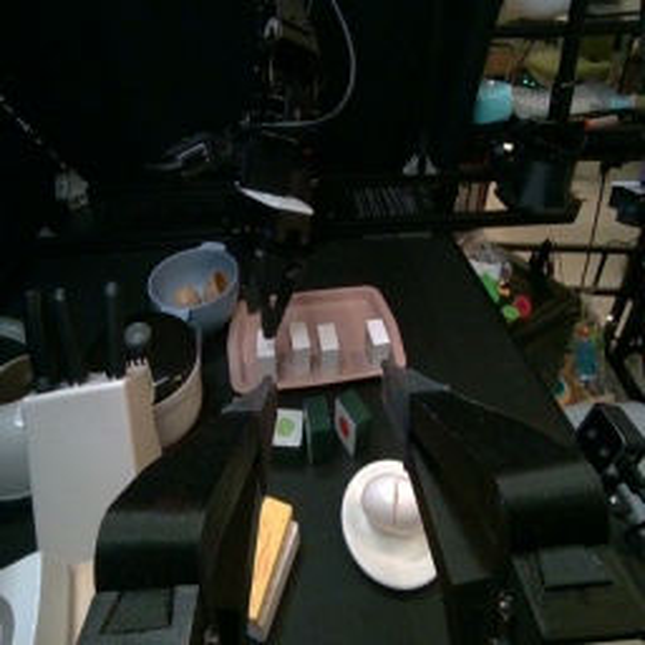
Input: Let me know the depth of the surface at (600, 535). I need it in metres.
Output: 0.07m
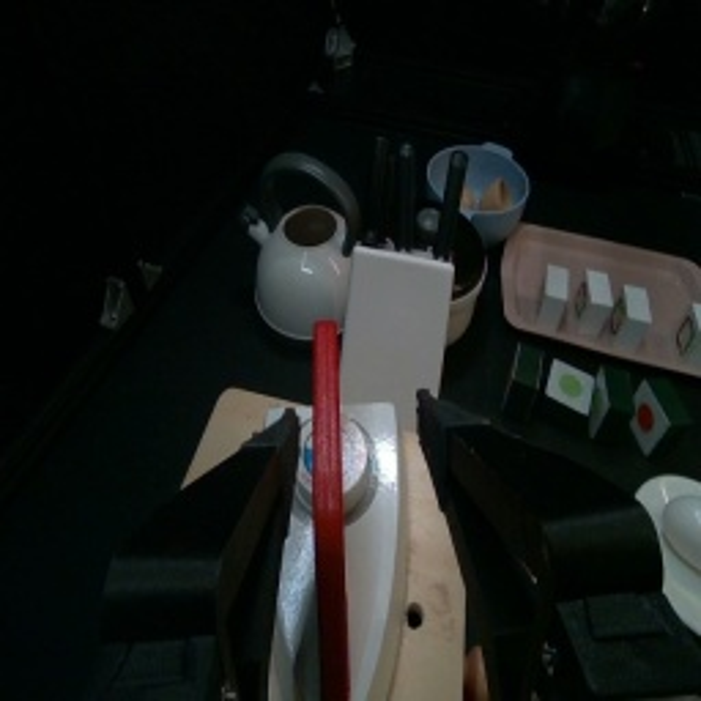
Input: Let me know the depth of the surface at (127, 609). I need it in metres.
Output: 0.07m
